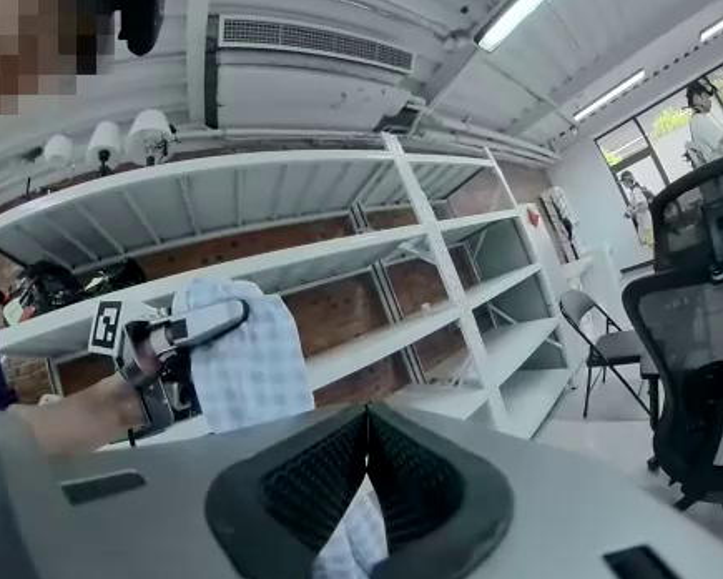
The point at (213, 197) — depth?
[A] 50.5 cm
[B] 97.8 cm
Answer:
[B] 97.8 cm
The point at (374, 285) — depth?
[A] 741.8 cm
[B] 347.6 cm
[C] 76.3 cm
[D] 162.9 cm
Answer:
[D] 162.9 cm
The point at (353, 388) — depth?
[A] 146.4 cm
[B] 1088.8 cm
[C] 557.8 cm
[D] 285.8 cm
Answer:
[A] 146.4 cm
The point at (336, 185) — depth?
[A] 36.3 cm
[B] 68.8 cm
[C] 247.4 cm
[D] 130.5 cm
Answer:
[D] 130.5 cm
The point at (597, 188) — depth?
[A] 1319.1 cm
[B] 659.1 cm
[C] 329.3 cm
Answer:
[C] 329.3 cm
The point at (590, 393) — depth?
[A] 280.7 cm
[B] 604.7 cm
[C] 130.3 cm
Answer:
[C] 130.3 cm
